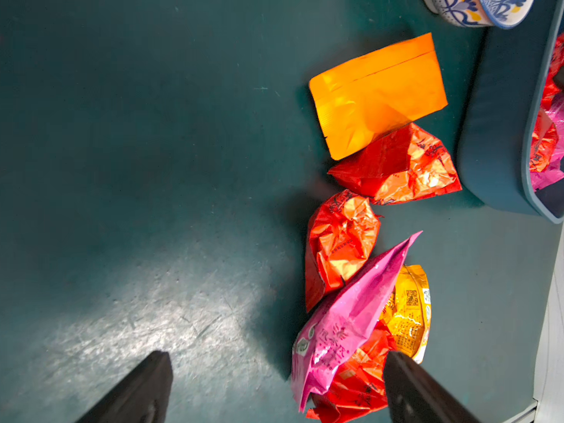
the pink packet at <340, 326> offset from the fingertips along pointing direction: 56 millimeters
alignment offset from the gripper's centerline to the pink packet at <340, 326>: right: 37 millimeters; down: 39 millimeters
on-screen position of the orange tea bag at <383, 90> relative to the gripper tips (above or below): above
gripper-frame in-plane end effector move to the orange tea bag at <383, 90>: right: 74 millimeters; up: 85 millimeters
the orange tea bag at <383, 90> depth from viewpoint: 185 millimeters
